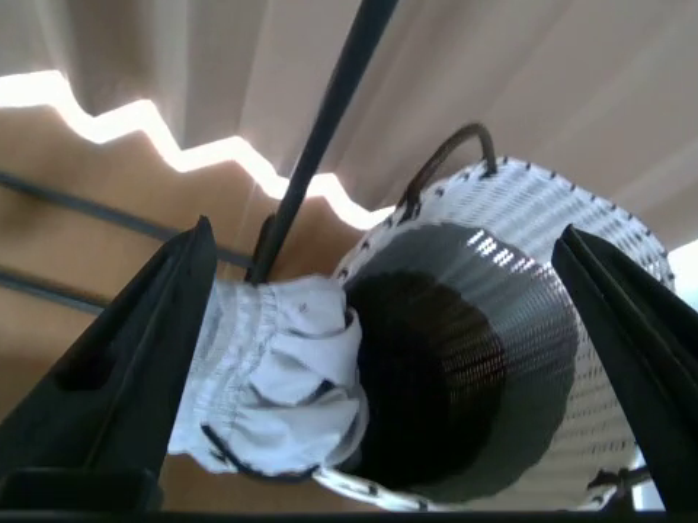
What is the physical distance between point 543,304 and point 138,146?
2.550 feet

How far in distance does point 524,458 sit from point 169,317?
1.888ft

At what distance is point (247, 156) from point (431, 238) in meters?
0.404

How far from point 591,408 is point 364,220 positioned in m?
0.552

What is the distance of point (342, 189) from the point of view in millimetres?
954

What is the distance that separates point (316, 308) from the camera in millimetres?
354

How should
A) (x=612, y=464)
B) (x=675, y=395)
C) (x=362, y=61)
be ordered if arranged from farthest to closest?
(x=612, y=464)
(x=362, y=61)
(x=675, y=395)

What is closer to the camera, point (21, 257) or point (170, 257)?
point (170, 257)

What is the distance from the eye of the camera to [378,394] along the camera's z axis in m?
0.855

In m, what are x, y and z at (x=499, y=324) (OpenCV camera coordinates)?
(0.263, 0.111, 0.817)

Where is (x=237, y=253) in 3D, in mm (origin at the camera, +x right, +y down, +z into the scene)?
(-206, -14, 885)

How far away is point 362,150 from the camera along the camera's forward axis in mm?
832

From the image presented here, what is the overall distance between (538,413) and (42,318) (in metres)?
0.768

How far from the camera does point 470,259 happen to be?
75.1 centimetres

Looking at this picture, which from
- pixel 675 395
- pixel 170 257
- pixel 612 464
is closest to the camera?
pixel 675 395

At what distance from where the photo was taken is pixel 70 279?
2.557ft

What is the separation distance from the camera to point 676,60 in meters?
0.582

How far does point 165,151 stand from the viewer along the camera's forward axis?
35.45 inches

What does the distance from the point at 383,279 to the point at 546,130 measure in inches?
13.65

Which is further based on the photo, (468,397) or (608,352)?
(468,397)

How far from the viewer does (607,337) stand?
0.150 m

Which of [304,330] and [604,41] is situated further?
[604,41]

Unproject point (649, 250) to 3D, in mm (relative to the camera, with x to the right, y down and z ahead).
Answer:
(405, -15, 626)
